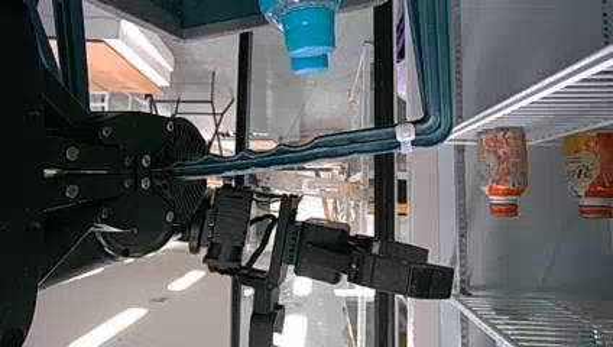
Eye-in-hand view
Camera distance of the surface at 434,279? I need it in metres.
0.264 m
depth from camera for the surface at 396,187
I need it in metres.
1.308 m
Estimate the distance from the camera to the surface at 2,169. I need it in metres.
0.083 m
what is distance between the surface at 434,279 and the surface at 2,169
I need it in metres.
0.278 m
